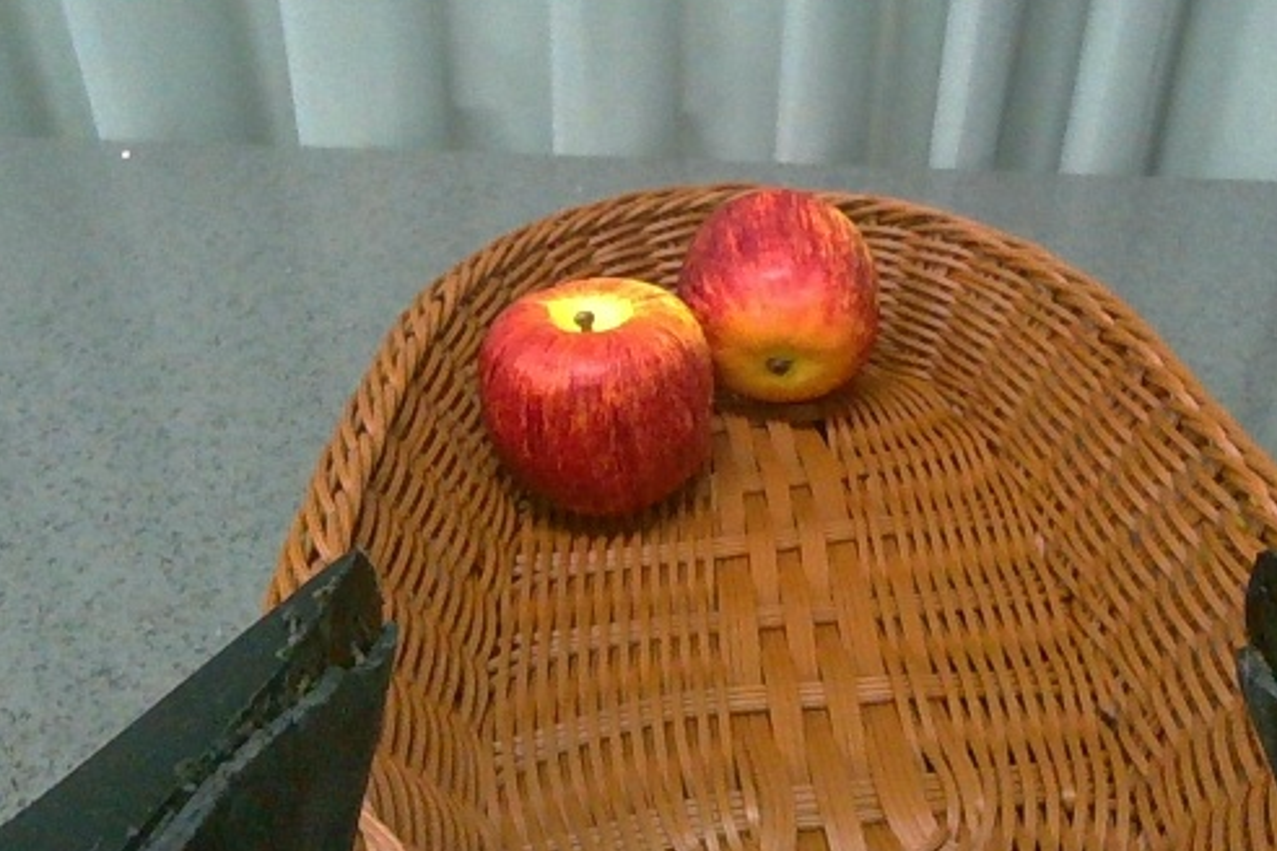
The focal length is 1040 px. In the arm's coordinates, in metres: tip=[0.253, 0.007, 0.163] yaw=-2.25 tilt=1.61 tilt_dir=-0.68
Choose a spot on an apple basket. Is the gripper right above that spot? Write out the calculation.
Apple basket: at (912, 696)
Going straight down, the gripper lands: below the picture
Gap right in the picture ≈ 0.049 m
Gap up in the picture ≈ 0.115 m
Picture right, in the arm's axes = (cos(yaw), sin(yaw)) = (cos(-2.25), sin(-2.25)) = (-0.628, -0.778)
Picture up, in the arm's axes = (-sin(yaw), cos(yaw)) = (0.778, -0.628)
Move = gap right × picture right + gap up × picture up = 0.049 × (-0.628, -0.778) + 0.115 × (0.778, -0.628) = (0.059, -0.110) m
Goal = tip + move = (0.253, 0.007) + (0.059, -0.110) = (0.312, -0.103) m
Length of the move = √(0.059² + (-0.110)²) = 0.125 m
Lined up (within 0.02 m)? 0.125 ≥ 0.02, so no
